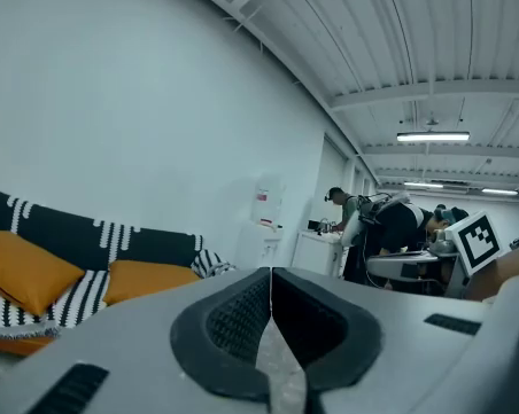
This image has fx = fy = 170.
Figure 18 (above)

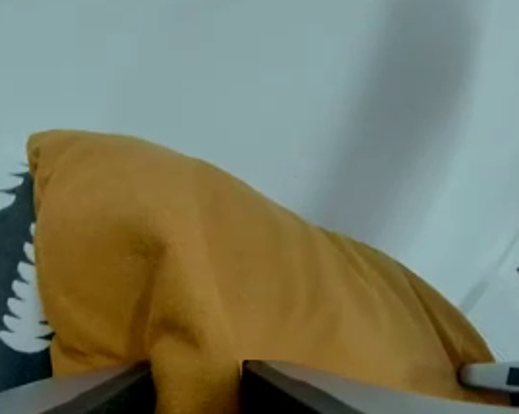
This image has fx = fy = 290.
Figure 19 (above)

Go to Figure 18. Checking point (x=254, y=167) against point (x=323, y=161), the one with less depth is point (x=254, y=167).
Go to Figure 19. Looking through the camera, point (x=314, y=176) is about 1.2 ft away.
